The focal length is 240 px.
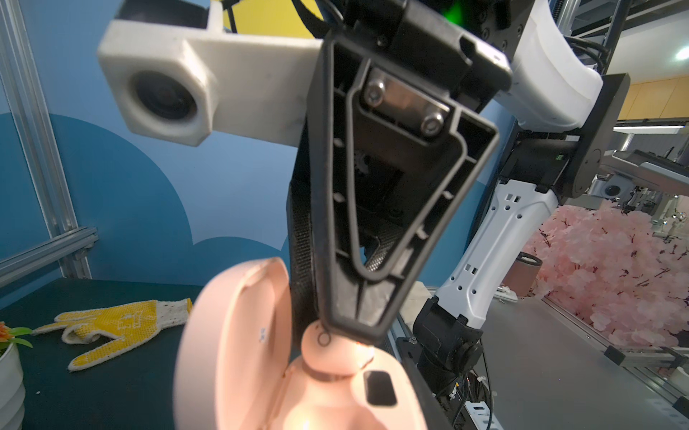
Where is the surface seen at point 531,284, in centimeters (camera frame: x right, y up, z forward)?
(58.2, -12.6, 73.2)

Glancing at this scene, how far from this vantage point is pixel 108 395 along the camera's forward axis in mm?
335

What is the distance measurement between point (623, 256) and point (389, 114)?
0.938 m

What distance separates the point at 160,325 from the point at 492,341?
0.684 m

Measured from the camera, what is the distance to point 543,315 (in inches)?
26.50

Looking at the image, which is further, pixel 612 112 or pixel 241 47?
pixel 612 112

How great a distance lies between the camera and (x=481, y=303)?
332 millimetres

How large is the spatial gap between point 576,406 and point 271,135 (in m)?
0.637

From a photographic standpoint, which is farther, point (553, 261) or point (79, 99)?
point (553, 261)

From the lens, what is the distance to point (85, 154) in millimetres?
492

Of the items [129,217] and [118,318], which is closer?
[118,318]

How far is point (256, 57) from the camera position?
0.303ft

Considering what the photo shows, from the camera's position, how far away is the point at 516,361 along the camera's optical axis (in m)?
0.503

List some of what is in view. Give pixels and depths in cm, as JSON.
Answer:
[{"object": "yellow glove", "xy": [111, 327], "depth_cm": 41.4}]

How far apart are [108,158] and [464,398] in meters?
0.792

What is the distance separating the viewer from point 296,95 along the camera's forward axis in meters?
0.107

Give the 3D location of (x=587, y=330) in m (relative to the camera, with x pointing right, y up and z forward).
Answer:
(0.669, -0.227, 0.648)

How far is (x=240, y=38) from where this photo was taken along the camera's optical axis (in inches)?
3.45
